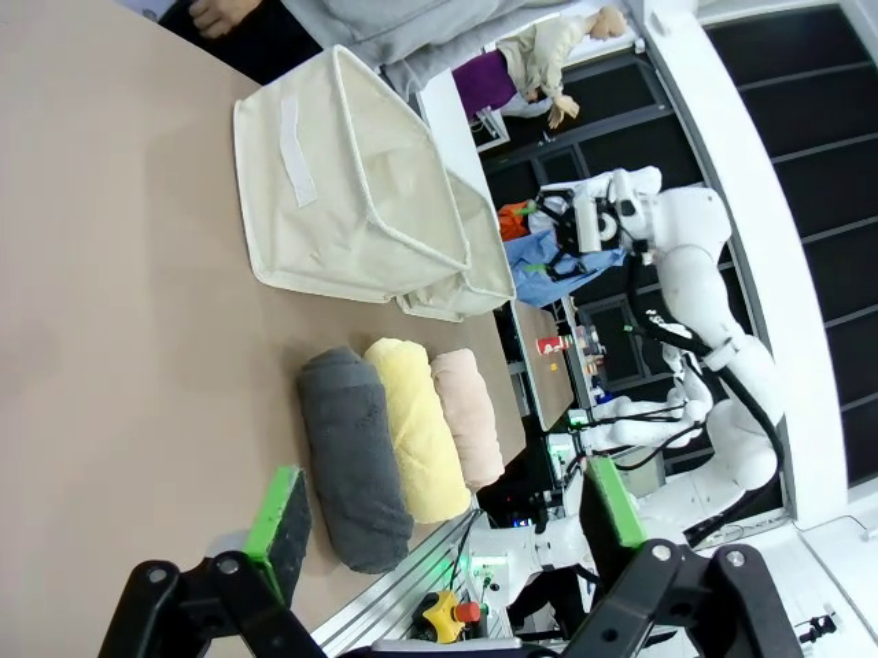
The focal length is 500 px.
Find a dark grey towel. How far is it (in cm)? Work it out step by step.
Pixel: (354, 473)
Opposite edges: (329, 349), (377, 572)
Size in pixels = √((377 − 329)² + (572 − 349)²) = 228 px
Physical size ≈ 20.9 cm
Depth = focal length × physical size / size in pixels = 500 × 20.9 / 228 = 45.8 cm
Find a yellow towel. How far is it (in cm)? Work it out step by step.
Pixel: (434, 490)
Opposite edges: (388, 338), (444, 520)
Size in pixels = √((444 − 388)² + (520 − 338)²) = 190 px
Physical size ≈ 22.1 cm
Depth = focal length × physical size / size in pixels = 500 × 22.1 / 190 = 58.2 cm
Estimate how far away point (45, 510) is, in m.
0.206
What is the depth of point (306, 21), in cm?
62.9
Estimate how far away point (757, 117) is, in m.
3.299
